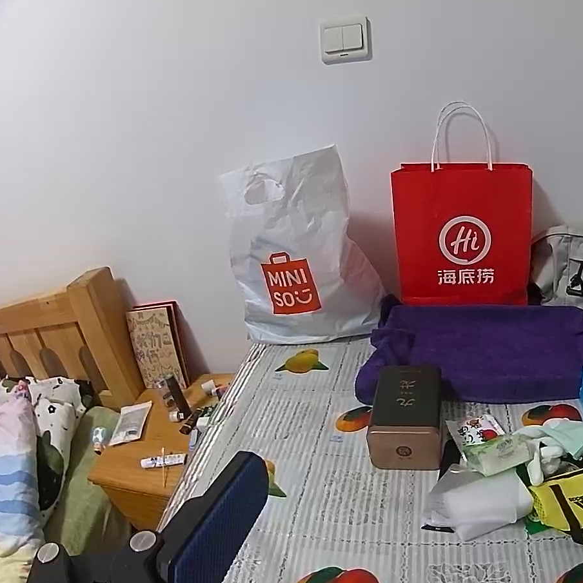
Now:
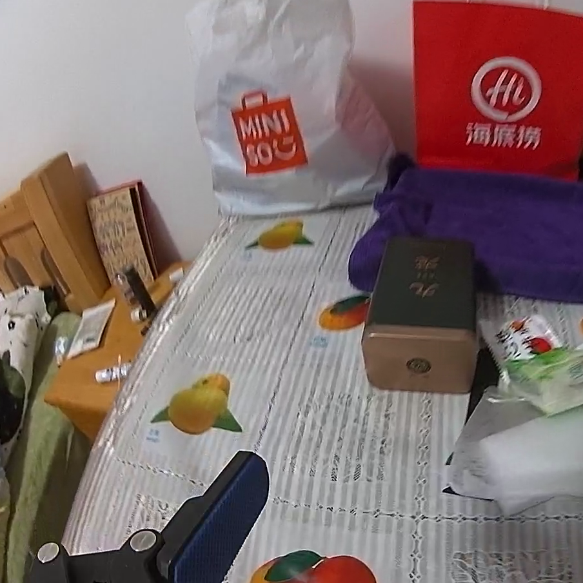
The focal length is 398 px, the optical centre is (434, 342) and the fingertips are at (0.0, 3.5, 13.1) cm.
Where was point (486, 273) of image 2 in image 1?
[450, 387]
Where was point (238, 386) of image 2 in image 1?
[281, 468]
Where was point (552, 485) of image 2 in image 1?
[490, 519]
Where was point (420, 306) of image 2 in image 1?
[403, 413]
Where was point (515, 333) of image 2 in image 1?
[472, 428]
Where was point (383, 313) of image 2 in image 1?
[379, 418]
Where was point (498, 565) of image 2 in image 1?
[458, 572]
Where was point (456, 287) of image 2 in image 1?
[427, 398]
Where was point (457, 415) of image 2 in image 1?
[431, 482]
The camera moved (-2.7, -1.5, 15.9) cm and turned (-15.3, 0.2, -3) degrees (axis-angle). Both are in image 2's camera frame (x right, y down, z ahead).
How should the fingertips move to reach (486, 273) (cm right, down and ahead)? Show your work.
In image 1: (450, 387)
Lens distortion: small
Without the rotation = (450, 387) rotated by (15.3, -0.2, 3) degrees = (449, 281)
Parallax in x = 449 - 486 = -37 px
Pixels from centre = 449 - 434 = 15 px
Depth = (focal length * move right - pixels from centre * move ahead) / parallax = (398 * (-2.7) - 15 * 15.9) / (-37) = (-1074.6 - 238.5) / (-37) = -1313.1 / (-37) = 35.5 cm
Right of the camera: about 4.7 cm
Down from the camera: about -6.3 cm
From the fingertips = (right, down, depth) - fingertips = (4.7, -6.3, 35.5) - (0.0, 3.5, 13.1) = (4.7, -9.8, 22.4) cm
Between the fingers? no
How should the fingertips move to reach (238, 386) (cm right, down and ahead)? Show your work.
In image 1: (281, 468)
Lens distortion: significant, but it mostly cancels in the depth
Without the rotation = (281, 468) rotated by (15.3, -0.2, 3) degrees = (283, 350)
Parallax in x = 283 - 238 = 45 px
Pixels from centre = 283 - 434 = -151 px
Depth = (focal length * move right - pixels from centre * move ahead) / parallax = (398 * (-2.7) - (-151) * 15.9) / 45 = (-1074.6 - (-2400.9)) / 45 = 1326.3 / 45 = 29.5 cm
Right of the camera: about -15.9 cm
Down from the camera: about 3.6 cm
From the fingertips = (right, down, depth) - fingertips = (-15.9, 3.6, 29.5) - (0.0, 3.5, 13.1) = (-15.9, 0.1, 16.4) cm
Between the fingers? no
